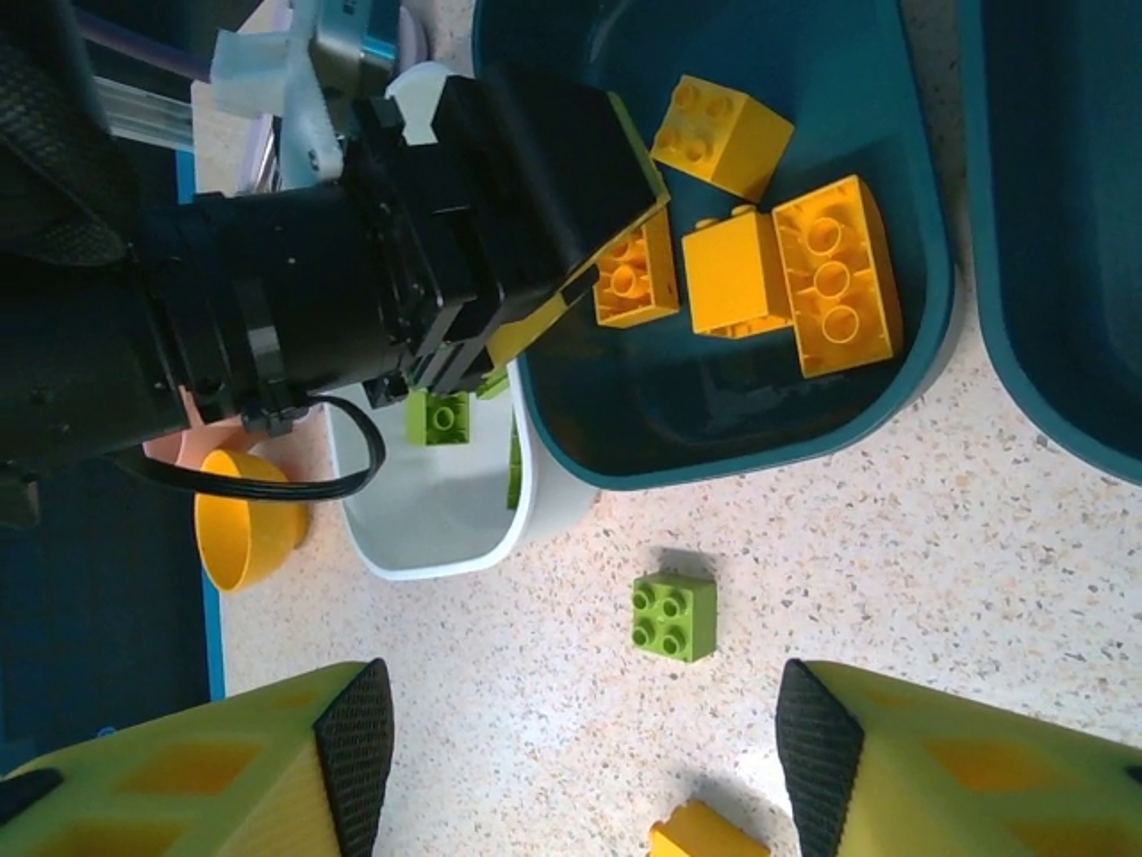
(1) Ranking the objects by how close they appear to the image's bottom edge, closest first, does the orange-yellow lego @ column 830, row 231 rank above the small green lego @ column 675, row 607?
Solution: no
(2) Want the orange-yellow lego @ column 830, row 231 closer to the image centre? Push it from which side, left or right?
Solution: right
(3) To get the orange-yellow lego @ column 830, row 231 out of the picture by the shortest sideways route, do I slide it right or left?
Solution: right
